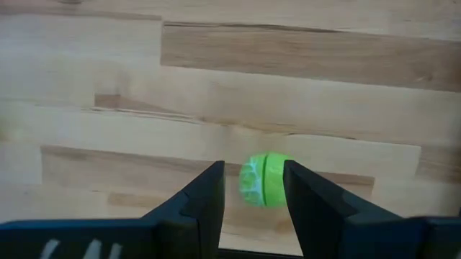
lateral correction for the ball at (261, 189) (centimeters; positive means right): 1.1
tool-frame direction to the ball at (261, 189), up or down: down
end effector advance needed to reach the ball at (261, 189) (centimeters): 6.9
